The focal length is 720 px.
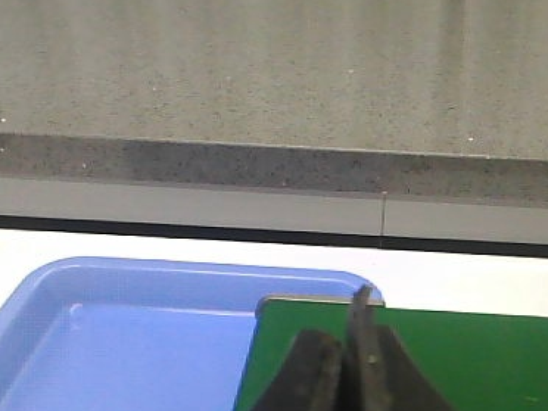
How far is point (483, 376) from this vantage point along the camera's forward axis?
0.39 meters

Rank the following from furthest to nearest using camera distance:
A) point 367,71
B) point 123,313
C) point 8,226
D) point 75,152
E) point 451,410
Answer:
point 367,71 → point 8,226 → point 75,152 → point 123,313 → point 451,410

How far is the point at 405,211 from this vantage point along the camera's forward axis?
0.61 meters

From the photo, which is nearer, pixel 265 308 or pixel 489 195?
pixel 265 308

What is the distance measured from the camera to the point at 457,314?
43.7 cm

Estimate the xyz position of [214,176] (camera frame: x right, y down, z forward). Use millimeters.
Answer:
(-49, -25, 611)

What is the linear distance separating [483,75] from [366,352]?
0.67 metres

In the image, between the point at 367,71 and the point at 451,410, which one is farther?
the point at 367,71

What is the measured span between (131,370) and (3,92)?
32.4cm

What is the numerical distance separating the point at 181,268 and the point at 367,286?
140 millimetres

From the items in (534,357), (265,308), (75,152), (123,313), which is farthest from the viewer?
(75,152)

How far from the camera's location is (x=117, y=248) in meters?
0.63

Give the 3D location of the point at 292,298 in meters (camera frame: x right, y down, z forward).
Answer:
(0.012, 0.058, 0.452)

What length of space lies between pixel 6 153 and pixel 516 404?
1.495ft

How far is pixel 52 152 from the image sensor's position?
62.0 centimetres

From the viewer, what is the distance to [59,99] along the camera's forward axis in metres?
0.68

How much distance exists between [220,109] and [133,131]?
0.271 ft

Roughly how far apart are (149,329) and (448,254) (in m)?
0.26

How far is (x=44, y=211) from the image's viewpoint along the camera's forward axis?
0.66m

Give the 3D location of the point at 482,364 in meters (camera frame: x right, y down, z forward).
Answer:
(0.118, 0.090, 0.400)

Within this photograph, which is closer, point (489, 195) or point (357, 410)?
point (357, 410)

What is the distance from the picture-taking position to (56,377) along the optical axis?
494 millimetres

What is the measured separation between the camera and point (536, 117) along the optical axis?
631 mm
